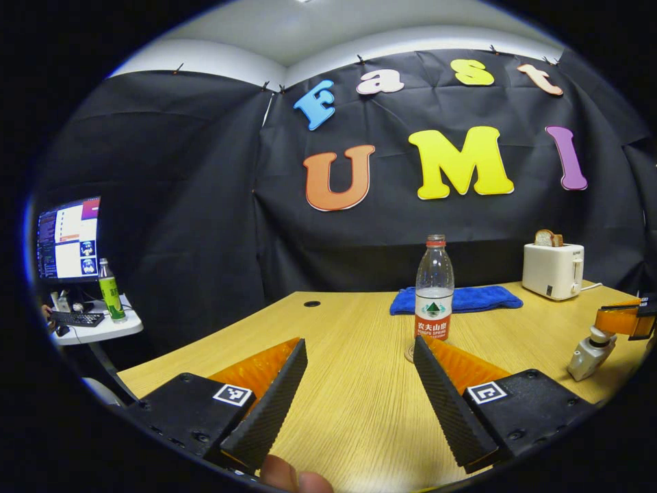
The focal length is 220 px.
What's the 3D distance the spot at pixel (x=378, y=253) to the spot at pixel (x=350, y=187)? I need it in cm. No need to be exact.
Roughly 29 cm.
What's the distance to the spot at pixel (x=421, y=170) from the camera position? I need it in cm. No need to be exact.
Around 63 cm.
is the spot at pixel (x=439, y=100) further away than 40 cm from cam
Yep.
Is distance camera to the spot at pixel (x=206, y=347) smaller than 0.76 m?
Yep.
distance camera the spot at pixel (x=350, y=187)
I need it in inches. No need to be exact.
29 in from the camera.
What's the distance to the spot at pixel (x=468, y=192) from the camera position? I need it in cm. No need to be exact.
I'd estimate 56 cm.
